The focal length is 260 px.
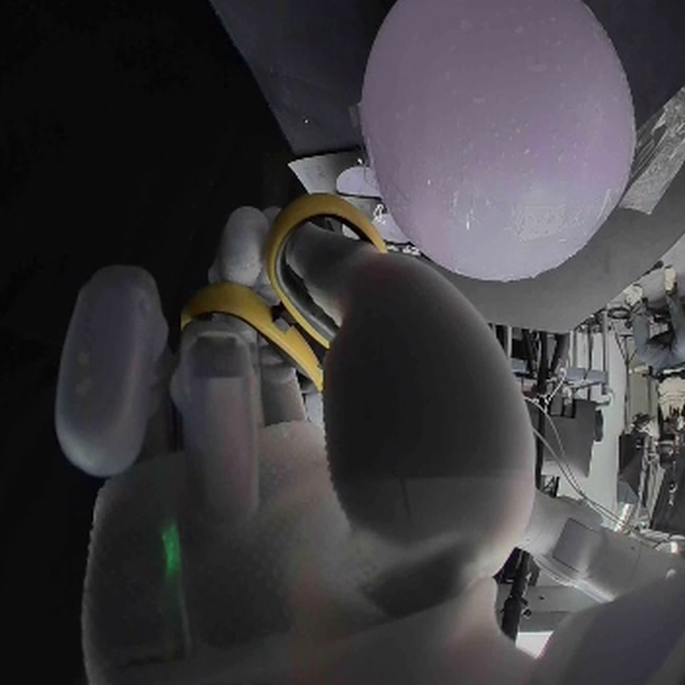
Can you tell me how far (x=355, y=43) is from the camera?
0.165 metres

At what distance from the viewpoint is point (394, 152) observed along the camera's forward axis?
122mm

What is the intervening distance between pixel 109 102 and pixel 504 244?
1.801ft

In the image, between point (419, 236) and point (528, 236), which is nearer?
point (528, 236)

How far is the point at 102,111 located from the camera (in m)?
0.232

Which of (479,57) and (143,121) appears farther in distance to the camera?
(143,121)

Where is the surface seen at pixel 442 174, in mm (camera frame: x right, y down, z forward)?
(49, -62, 109)

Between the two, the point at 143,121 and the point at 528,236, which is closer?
the point at 528,236

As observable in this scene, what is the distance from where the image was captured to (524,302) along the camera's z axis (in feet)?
1.681

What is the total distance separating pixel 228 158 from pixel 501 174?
630 mm

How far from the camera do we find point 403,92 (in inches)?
3.97

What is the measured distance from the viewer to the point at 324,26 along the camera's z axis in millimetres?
153

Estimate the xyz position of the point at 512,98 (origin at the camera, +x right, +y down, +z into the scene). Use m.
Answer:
(0.071, -0.073, 0.073)

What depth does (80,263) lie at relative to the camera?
0.885 feet

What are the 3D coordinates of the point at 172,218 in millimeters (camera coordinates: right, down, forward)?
(-338, -191, 423)

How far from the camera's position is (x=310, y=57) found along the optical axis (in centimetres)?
18.1

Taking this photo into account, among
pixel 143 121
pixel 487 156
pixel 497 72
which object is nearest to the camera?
pixel 497 72

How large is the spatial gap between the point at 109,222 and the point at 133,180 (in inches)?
3.04

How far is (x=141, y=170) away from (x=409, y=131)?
481mm

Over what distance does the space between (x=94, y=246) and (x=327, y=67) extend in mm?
415

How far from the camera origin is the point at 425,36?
0.083m

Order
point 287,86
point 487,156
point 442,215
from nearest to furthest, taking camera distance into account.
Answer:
point 487,156 < point 442,215 < point 287,86

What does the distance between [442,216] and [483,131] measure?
4.3 cm
